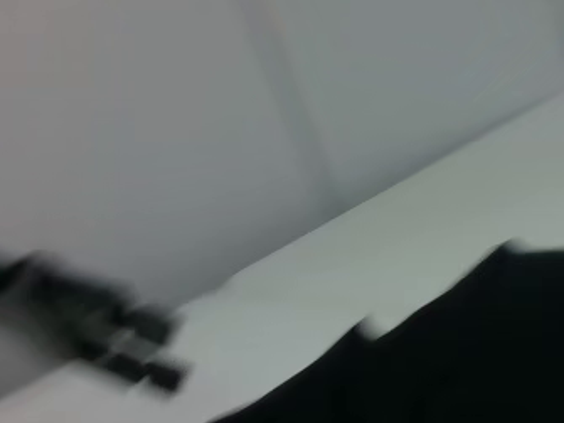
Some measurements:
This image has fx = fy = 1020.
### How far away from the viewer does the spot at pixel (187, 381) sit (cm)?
74.6

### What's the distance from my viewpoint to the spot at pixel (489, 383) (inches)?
22.3

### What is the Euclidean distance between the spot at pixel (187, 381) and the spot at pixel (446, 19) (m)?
0.579

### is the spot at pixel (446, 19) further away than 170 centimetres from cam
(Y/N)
N

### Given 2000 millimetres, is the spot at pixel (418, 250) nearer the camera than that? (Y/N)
Y

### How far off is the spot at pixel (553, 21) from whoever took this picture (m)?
1.206

